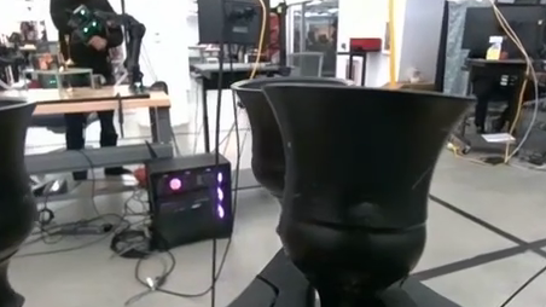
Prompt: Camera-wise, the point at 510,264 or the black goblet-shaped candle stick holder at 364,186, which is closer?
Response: black goblet-shaped candle stick holder at 364,186

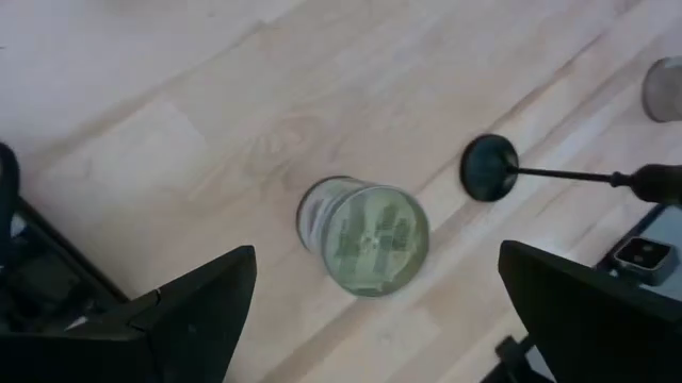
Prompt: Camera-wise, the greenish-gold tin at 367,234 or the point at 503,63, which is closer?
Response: greenish-gold tin at 367,234

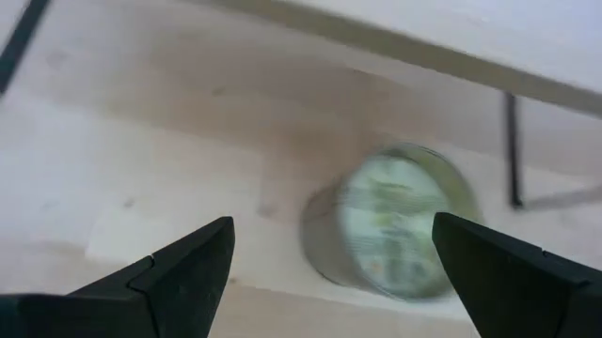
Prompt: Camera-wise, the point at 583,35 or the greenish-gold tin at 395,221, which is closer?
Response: point at 583,35

